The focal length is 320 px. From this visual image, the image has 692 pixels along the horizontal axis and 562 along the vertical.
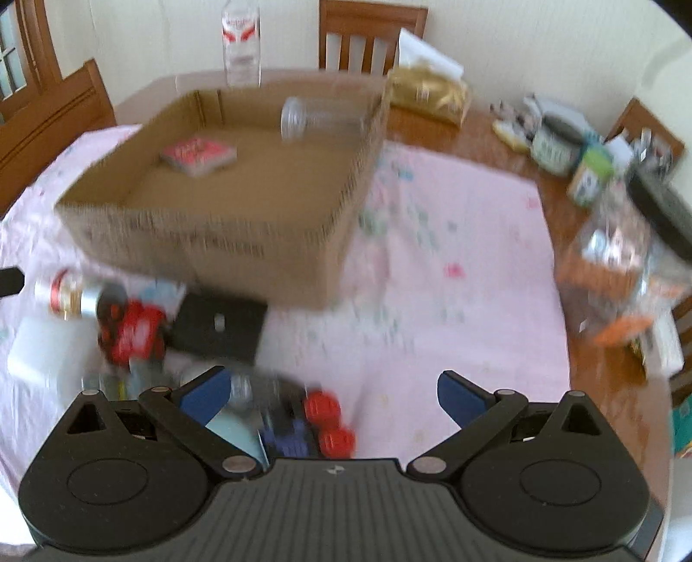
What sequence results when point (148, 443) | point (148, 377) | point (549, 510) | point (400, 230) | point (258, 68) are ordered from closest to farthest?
point (549, 510), point (148, 443), point (148, 377), point (400, 230), point (258, 68)

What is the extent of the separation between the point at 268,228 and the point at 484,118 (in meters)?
0.493

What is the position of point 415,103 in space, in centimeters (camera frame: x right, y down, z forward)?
(12.4, -29.9, 42.4)

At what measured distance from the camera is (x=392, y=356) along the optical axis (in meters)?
0.215

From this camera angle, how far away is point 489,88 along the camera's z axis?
967mm

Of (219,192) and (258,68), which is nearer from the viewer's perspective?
(219,192)

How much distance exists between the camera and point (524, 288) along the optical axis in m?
0.251

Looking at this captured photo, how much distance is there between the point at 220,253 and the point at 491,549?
19.8 cm

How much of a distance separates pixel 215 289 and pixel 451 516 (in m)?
0.225

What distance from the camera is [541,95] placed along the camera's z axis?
903mm

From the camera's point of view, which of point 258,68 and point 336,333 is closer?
point 336,333

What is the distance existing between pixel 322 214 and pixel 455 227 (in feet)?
0.418

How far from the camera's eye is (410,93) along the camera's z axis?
1.360 feet

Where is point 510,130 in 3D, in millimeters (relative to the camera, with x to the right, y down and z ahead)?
(284, -270, 417)

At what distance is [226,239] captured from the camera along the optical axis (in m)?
0.181

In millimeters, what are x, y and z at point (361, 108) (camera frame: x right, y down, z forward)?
(27, -199, 299)

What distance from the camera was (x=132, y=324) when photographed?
19.0 cm

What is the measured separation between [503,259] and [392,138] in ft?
0.726

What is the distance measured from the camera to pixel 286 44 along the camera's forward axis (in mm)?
984

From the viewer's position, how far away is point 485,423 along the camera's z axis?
7.0 cm

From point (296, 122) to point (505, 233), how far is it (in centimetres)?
24.7

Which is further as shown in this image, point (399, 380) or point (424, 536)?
point (399, 380)

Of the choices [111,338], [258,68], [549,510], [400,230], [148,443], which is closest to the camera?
[549,510]
